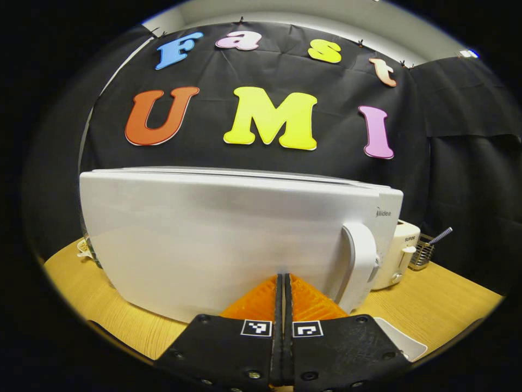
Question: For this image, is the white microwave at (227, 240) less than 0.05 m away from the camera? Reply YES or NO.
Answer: NO

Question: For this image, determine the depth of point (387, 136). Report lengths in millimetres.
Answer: 567 mm

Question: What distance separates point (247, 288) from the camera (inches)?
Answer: 5.4 in

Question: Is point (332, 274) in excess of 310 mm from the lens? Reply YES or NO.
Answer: NO

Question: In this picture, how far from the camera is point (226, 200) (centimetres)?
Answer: 12.4 cm

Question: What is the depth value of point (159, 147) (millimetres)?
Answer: 525 mm

